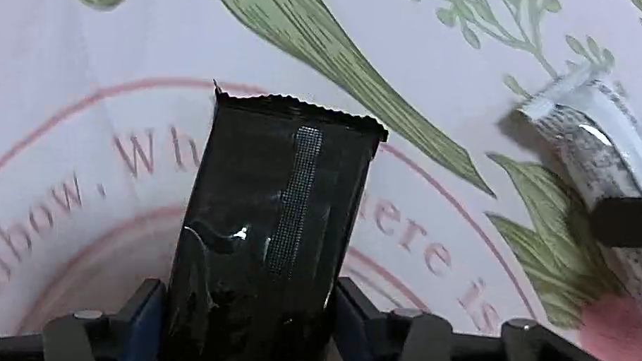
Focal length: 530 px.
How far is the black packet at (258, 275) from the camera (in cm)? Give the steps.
Real size ≈ 4.5 cm
Edges: (175, 253), (331, 294)
Apparent size = √((331 − 175)² + (294 − 253)²) = 161 px
Depth = focal length × real size / apparent size = 530 × 4.5 / 161 = 14.8 cm
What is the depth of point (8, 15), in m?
0.193
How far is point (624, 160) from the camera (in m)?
0.147
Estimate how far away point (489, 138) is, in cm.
18.5
